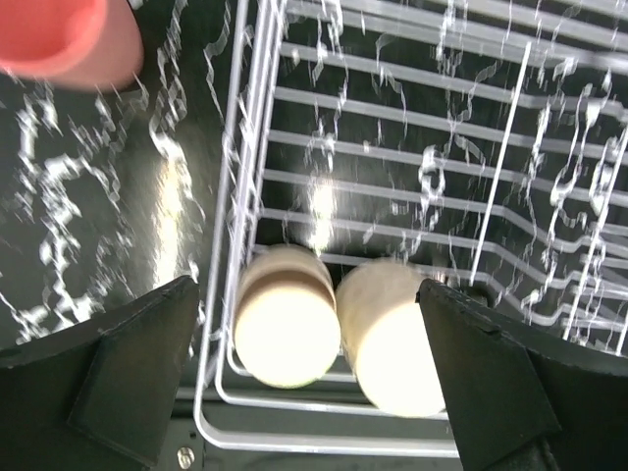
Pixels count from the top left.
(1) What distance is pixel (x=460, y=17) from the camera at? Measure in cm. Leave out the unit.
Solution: 30.8
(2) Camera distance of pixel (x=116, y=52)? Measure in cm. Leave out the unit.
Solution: 22.5
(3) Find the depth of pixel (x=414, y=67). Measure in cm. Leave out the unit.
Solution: 31.0
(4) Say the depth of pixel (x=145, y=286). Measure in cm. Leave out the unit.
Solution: 31.3
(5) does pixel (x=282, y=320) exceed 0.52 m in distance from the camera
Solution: no
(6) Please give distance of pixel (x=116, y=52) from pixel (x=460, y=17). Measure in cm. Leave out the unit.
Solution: 26.0
